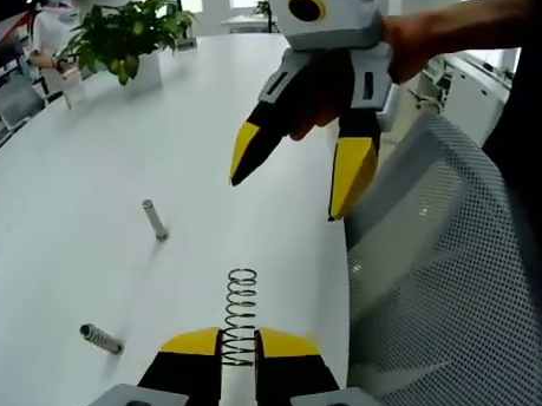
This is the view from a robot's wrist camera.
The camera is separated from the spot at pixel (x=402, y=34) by 6 inches.
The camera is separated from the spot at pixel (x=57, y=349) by 6 inches.
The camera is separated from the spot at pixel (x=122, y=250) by 10 inches.
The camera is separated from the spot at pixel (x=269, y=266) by 10 inches.
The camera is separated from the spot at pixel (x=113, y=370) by 6 inches.
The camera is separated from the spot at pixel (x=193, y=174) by 14 inches.
